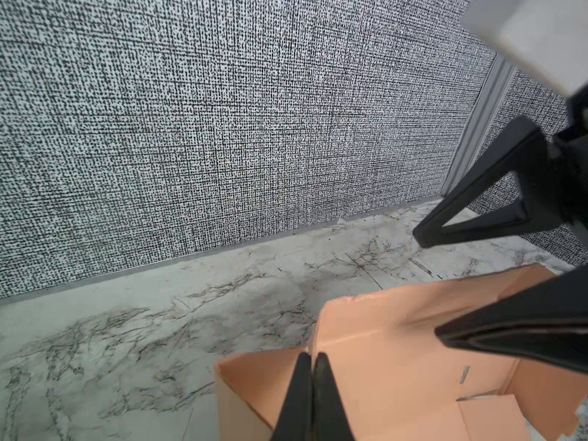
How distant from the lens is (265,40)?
323mm

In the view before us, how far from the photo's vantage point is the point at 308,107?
0.392 m

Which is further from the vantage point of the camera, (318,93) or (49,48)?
(318,93)

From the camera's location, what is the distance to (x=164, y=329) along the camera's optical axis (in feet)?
0.900

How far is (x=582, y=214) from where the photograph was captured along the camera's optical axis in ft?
0.382

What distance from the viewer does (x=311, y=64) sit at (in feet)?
1.189

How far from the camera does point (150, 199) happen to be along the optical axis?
1.148 ft

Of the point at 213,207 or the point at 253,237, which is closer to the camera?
the point at 213,207

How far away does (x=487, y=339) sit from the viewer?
0.336 feet

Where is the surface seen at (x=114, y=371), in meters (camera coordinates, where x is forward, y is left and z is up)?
(0.238, 0.166, -0.132)

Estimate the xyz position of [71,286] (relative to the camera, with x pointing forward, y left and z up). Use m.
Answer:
(0.320, 0.271, -0.076)

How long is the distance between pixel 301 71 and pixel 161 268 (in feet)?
1.068

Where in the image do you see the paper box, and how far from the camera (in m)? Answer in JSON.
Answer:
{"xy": [386, 366], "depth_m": 0.146}

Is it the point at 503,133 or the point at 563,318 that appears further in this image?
the point at 503,133

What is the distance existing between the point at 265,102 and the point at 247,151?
0.071 m

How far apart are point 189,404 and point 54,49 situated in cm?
33.1

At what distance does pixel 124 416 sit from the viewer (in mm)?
210

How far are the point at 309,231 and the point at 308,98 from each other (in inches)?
8.07
